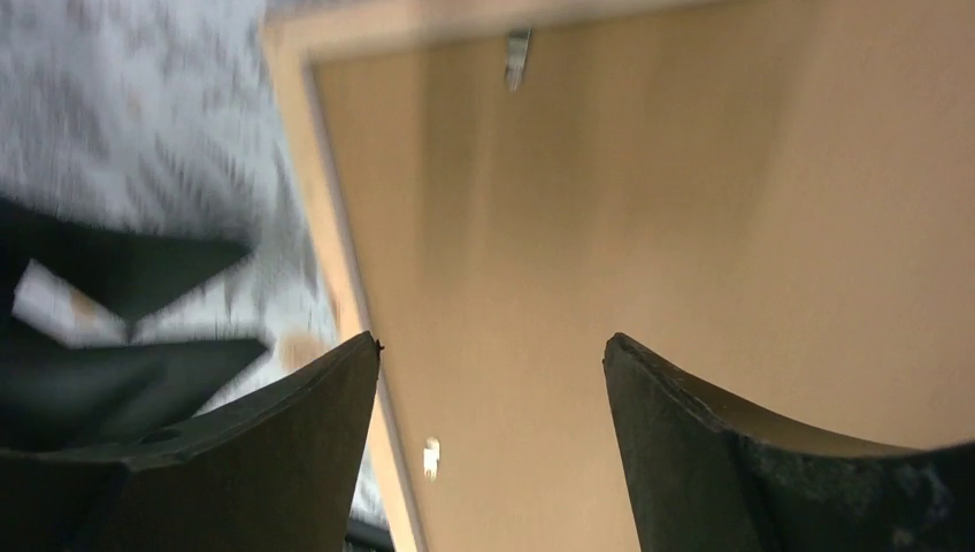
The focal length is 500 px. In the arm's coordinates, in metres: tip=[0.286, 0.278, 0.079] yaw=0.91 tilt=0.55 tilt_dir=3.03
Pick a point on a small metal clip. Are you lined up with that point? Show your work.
Small metal clip: pixel (519, 37)
Spot straight below the gripper: (545, 256)
Error right in the picture: about -0.012 m
Error up in the picture: about 0.086 m
Picture right, in the arm's axes = (cos(yaw), sin(yaw)) = (cos(0.91), sin(0.91)) = (0.614, 0.790)
Picture up, in the arm's axes = (-sin(yaw), cos(yaw)) = (-0.790, 0.614)
Move = error right * picture right + error up * picture up = -0.012 * (0.614, 0.790) + 0.086 * (-0.790, 0.614) = (-0.075, 0.043) m
New position = tip + move = (0.286, 0.278) + (-0.075, 0.043) = (0.211, 0.321) m
Length of the move = sqrt((-0.075)^2 + 0.043^2) = 0.086 m
Lined up (within 0.02 m)? 0.086 >= 0.02, so no
